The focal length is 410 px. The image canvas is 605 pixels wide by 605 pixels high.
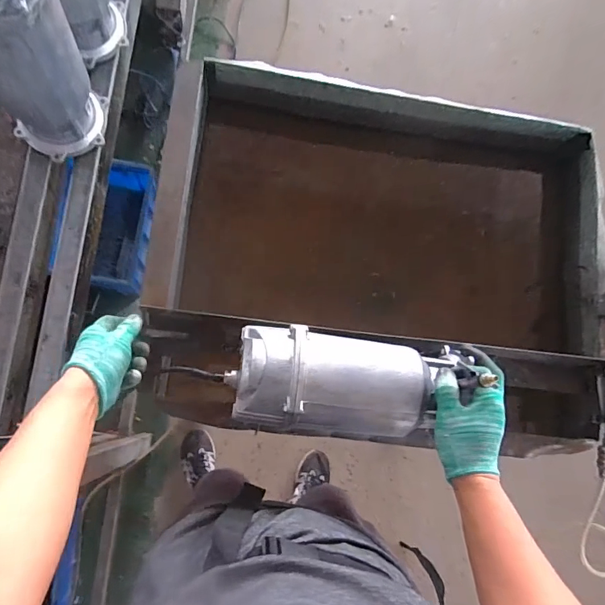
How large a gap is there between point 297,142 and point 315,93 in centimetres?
8.4

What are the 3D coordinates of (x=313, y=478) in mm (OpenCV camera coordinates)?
(33, 579, 1283)

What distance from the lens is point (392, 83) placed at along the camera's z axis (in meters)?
1.984

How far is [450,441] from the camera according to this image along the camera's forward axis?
18.53 inches

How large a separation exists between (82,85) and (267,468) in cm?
112.5

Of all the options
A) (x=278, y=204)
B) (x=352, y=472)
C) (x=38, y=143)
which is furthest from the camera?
(x=352, y=472)

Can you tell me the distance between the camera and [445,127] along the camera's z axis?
83.7cm

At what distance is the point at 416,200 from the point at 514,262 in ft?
0.791

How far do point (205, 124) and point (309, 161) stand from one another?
20.0 cm

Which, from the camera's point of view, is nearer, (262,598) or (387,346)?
(262,598)

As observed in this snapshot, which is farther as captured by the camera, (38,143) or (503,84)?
(503,84)

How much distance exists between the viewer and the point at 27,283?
0.594 metres

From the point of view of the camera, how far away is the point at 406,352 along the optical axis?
21.48 inches

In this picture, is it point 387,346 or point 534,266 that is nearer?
point 387,346

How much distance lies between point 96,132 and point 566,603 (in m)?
0.826

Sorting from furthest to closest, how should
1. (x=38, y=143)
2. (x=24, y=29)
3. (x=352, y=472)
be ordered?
(x=352, y=472) → (x=38, y=143) → (x=24, y=29)

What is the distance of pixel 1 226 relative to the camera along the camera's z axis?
0.603m

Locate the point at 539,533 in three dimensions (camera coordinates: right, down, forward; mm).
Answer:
(1016, 1006, 1734)

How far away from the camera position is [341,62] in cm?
188.9

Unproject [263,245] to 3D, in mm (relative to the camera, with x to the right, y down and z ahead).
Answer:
(-82, -108, 861)

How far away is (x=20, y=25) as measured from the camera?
1.473 ft

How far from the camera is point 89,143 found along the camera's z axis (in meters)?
0.648

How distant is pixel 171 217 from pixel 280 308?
1.006 ft
